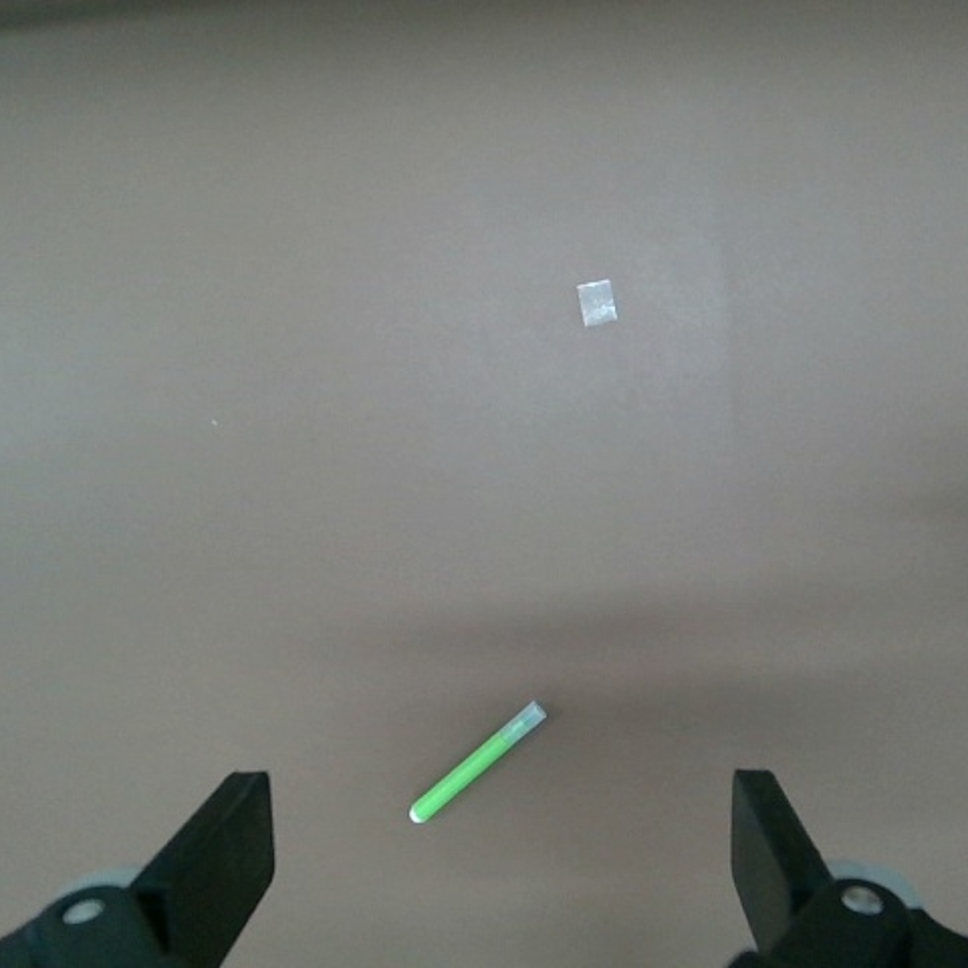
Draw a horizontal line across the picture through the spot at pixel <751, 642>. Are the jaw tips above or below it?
below
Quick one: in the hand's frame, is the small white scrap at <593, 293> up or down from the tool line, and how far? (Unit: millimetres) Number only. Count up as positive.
+170
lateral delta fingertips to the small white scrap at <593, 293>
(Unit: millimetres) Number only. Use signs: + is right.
+39
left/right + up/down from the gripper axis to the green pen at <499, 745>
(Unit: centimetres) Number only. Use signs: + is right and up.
[-3.1, -16.4]
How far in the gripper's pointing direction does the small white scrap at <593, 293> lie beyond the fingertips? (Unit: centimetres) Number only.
41.5
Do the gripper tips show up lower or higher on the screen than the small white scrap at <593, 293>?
lower
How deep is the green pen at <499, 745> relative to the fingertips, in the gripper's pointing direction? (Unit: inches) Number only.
16.2
